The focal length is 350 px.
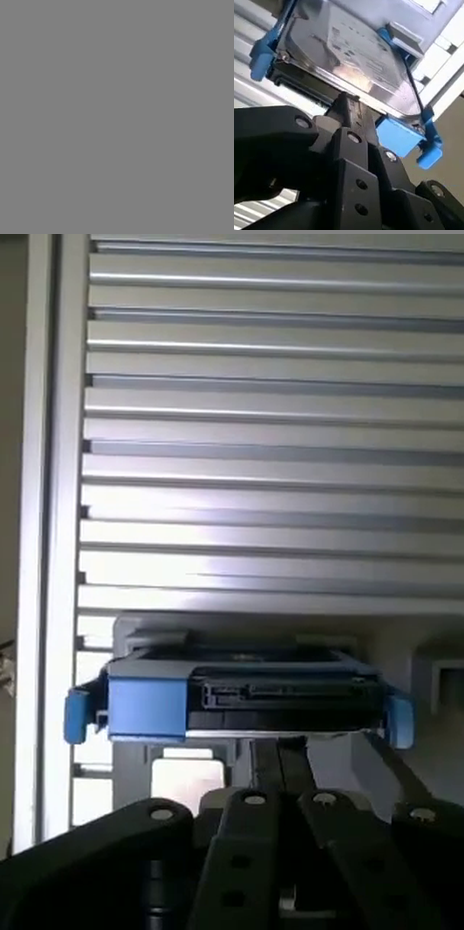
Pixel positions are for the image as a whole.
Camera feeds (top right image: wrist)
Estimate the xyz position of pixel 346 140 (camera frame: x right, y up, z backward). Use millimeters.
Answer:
(-1, -8, -117)

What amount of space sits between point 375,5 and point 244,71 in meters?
0.14

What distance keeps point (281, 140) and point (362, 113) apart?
0.191 feet

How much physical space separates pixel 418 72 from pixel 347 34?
0.405ft

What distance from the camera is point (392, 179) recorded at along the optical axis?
111 mm

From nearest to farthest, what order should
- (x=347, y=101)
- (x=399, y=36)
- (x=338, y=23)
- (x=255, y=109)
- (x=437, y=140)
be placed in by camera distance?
(x=255, y=109) < (x=347, y=101) < (x=437, y=140) < (x=338, y=23) < (x=399, y=36)

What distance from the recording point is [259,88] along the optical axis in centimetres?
35.1

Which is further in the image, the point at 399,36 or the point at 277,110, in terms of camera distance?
the point at 399,36

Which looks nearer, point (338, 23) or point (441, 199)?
point (441, 199)

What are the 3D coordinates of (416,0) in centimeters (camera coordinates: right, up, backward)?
(5.7, 9.7, -29.7)

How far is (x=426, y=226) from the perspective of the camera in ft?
0.29

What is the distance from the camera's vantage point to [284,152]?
104 mm

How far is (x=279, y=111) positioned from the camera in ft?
0.36

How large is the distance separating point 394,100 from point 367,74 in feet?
0.08

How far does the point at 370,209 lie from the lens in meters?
0.09

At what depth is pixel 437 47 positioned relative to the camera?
0.34 meters

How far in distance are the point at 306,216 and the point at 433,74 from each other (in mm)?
289

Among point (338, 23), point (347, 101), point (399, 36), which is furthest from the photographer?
point (399, 36)

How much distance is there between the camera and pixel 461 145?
4.509 feet

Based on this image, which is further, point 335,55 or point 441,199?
point 335,55

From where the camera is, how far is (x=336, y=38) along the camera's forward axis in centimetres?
22.8

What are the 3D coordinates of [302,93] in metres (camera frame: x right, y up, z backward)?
(-0.025, 0.011, -0.187)

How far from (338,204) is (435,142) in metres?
0.13
